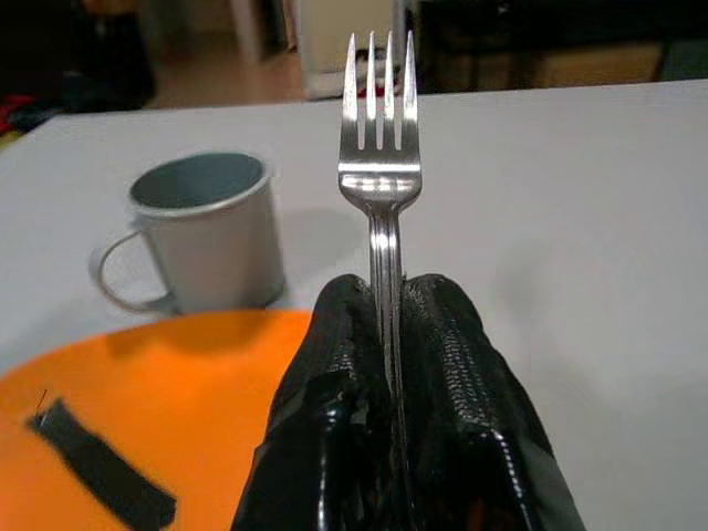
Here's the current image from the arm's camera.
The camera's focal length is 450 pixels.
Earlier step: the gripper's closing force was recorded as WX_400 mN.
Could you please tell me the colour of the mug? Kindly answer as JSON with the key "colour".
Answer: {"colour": "grey"}
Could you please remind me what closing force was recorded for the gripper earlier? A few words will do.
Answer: WX_400 mN
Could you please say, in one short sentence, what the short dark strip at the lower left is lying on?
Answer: The dark strip is lying on the flat orange item.
Hey, which is nearer the camera, the fork near (379, 177) or the point at (189, 308)? Tell me briefly.
Answer: Going with the fork near (379, 177).
What distance is the point at (329, 368) from the camera at, in cm? No need to be exact. Answer in a sentence.
Answer: The depth is 6 cm.
What's the z-distance of the point at (20, 454) from the camera, in cm? No need to be exact. Tell me briefly.
Answer: Maybe 20 cm.
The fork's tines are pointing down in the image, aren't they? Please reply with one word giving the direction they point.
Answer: Up
